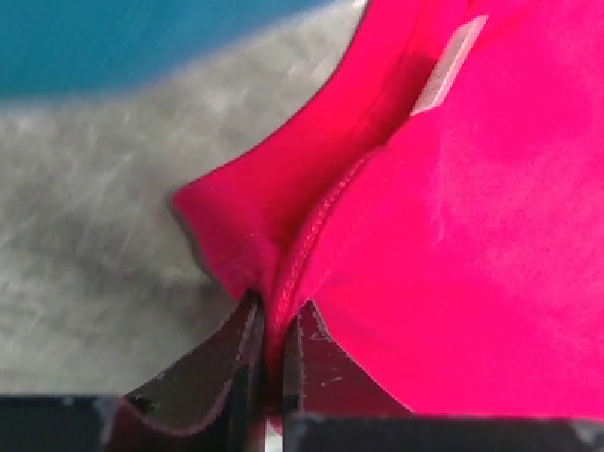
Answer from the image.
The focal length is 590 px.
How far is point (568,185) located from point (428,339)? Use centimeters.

8.7

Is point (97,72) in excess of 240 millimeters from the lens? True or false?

False.

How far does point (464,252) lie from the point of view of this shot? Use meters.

0.210

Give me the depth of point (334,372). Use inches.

3.5

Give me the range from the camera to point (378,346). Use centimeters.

19.7

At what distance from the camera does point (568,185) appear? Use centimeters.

23.3

